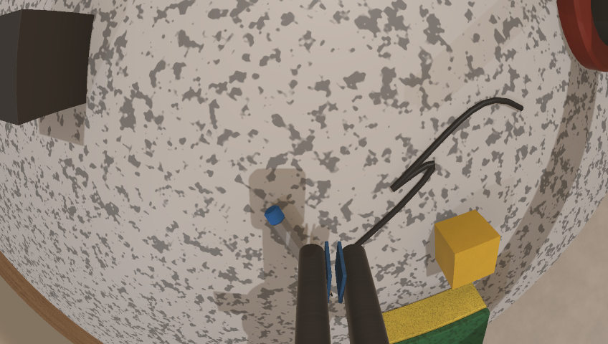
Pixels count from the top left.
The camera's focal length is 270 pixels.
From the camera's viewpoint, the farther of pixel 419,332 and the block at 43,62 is pixel 419,332.
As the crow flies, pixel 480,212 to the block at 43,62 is 29.2cm.
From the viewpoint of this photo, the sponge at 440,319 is 16.7cm away.
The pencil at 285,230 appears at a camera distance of 15.6cm.
